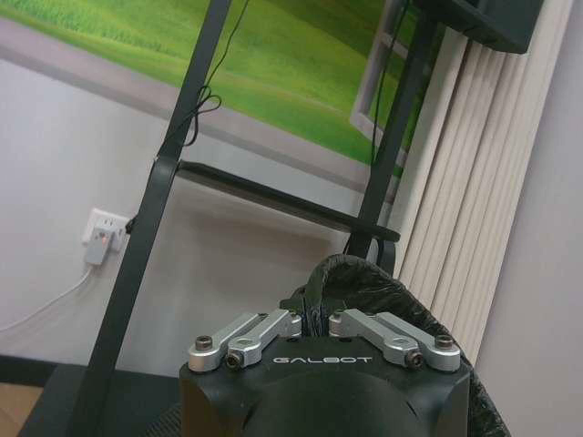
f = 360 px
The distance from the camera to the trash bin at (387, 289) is 0.31 m.
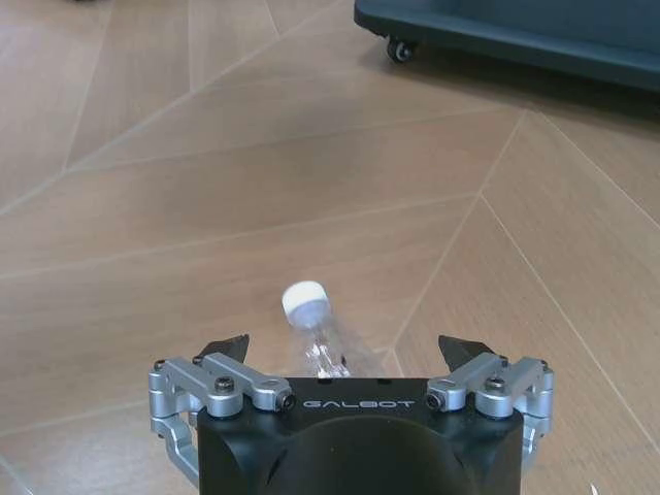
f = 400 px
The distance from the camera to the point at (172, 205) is 0.39 m.
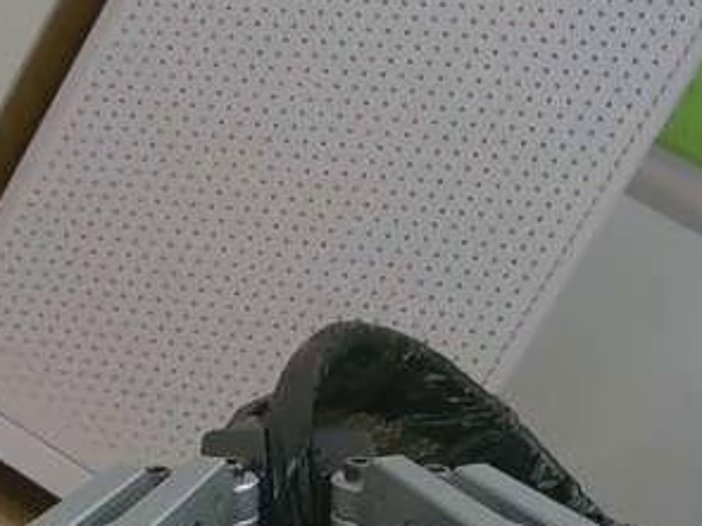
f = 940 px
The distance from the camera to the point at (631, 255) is 1.47 m.
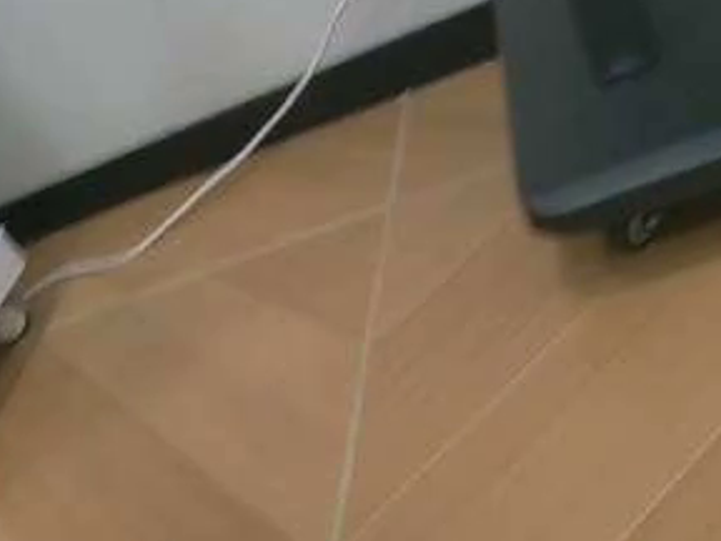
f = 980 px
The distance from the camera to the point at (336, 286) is 0.82 m.
